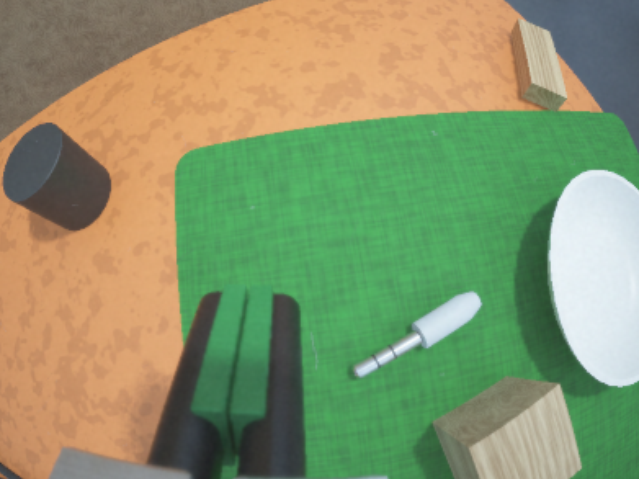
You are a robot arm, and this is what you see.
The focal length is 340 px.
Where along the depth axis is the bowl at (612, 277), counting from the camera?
roughly 5.4 inches
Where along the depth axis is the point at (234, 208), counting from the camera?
roughly 6.0 inches
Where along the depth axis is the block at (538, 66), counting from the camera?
roughly 6.4 inches
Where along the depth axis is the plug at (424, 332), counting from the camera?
roughly 4.9 inches
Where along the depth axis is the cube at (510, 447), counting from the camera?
roughly 3.4 inches
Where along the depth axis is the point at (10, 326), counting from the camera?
roughly 5.4 inches
